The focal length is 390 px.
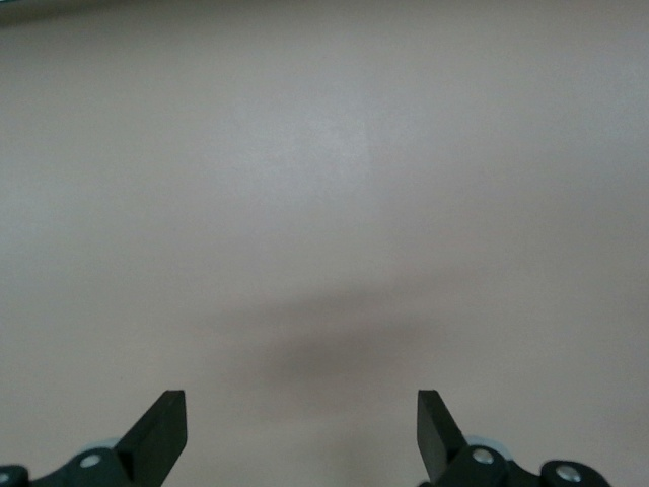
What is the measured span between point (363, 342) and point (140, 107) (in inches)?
19.52

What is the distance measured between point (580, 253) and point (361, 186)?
1.180 feet

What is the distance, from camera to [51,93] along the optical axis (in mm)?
581

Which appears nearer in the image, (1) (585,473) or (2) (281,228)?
(1) (585,473)

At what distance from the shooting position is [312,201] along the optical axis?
0.601 m

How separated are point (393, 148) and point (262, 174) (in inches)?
7.98

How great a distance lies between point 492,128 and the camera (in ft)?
1.930

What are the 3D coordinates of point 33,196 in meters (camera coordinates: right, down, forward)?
(-0.451, -0.079, 0.599)

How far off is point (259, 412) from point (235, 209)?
33.1cm

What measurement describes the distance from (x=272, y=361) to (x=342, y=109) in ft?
1.336

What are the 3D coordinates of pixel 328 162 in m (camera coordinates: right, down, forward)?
(0.001, -0.128, 0.594)

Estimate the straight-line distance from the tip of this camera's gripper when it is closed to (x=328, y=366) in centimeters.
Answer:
48.5

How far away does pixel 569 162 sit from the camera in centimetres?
59.5

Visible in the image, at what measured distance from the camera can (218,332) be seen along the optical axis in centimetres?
62.5

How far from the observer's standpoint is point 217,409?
0.640 meters

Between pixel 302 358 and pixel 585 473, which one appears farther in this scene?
pixel 302 358

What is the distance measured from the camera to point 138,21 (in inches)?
22.41

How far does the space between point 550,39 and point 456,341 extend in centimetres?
47.5

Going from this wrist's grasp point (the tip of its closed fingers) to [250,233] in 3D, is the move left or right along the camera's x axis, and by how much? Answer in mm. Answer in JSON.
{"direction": "left", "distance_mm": 108}

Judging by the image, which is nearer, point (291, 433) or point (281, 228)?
point (281, 228)

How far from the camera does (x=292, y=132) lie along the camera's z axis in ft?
1.930

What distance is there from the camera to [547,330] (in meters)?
0.625

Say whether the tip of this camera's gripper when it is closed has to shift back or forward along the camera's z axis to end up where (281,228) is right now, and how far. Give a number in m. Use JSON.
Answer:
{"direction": "forward", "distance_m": 0.442}

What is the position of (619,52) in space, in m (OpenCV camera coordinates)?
(0.430, -0.288, 0.575)

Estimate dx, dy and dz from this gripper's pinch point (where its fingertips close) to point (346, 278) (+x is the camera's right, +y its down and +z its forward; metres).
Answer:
(0.039, -0.015, 0.451)
